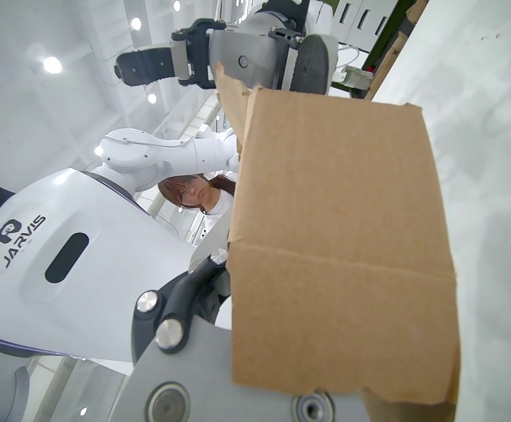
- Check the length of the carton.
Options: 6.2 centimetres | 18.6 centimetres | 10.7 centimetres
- 10.7 centimetres
